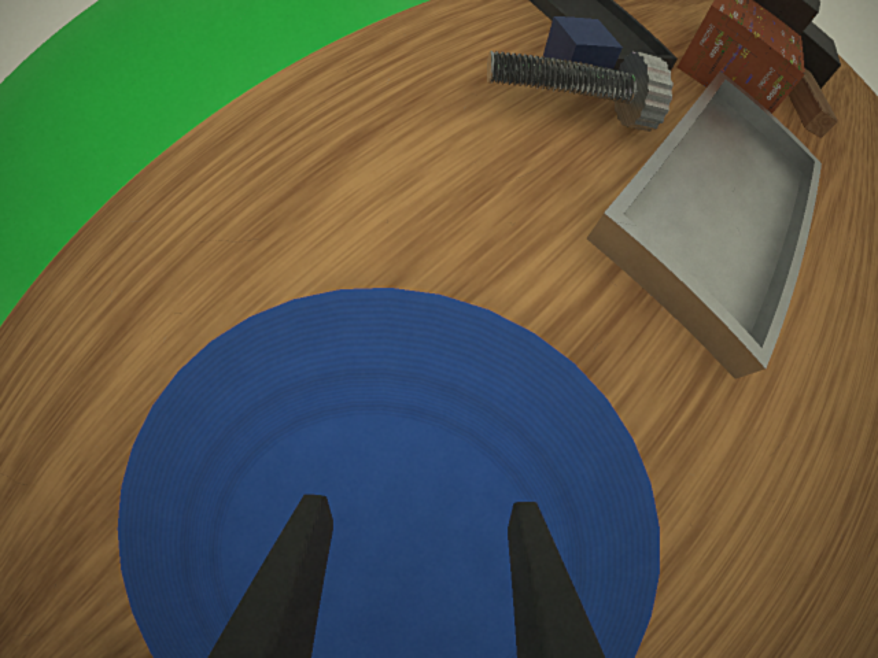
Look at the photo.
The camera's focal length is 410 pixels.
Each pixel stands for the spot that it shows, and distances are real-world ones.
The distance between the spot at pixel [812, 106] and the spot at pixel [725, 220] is 23 cm.
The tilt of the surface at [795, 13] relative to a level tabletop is 72°.
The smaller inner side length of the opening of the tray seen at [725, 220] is 9 cm.
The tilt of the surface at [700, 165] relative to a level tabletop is 0°.
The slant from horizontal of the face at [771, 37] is 1°.
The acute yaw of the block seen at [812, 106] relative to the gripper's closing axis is 82°.
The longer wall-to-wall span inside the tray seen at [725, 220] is 19 cm.
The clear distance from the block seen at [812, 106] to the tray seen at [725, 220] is 9 cm.
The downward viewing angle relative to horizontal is 73°.
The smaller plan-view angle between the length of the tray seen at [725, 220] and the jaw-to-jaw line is 49°.
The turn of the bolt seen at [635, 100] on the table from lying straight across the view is 1°.
